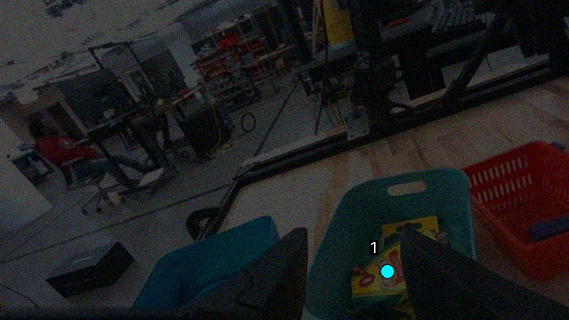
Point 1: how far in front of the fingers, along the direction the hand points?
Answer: 167 millimeters
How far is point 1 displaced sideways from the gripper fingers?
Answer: 50 millimeters to the right
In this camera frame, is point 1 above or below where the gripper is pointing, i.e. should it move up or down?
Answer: down
